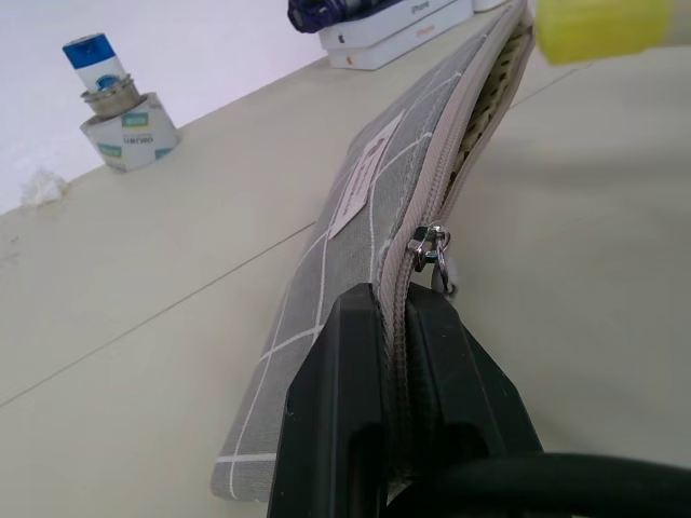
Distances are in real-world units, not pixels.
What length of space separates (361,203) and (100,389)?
0.551 feet

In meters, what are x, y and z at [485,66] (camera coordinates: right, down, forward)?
(0.037, -0.052, 0.112)

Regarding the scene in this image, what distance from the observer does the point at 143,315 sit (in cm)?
24.9

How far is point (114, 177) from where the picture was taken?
0.485 metres

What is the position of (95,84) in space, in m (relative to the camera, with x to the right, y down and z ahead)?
(-0.262, -0.186, 0.442)

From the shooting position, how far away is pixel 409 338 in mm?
74

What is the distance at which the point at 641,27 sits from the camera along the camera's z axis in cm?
12.7

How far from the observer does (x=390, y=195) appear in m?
0.107

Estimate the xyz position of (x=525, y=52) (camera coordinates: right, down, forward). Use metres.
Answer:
(0.053, -0.062, 0.125)

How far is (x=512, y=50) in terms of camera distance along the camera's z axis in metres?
0.122

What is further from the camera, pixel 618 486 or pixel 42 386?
pixel 42 386

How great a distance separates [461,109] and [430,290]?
0.163 ft

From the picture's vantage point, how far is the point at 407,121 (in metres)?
0.126

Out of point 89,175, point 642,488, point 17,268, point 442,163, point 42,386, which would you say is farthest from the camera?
point 89,175

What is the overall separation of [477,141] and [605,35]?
0.208ft

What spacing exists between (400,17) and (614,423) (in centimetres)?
49.2

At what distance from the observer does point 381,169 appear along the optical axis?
0.125 meters

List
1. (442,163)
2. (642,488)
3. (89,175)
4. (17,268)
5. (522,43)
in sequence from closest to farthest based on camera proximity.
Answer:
(642,488)
(442,163)
(522,43)
(17,268)
(89,175)

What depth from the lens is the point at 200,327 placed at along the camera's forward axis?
224 mm

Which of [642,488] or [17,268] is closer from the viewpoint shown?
[642,488]

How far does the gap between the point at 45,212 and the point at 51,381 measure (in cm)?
31.9
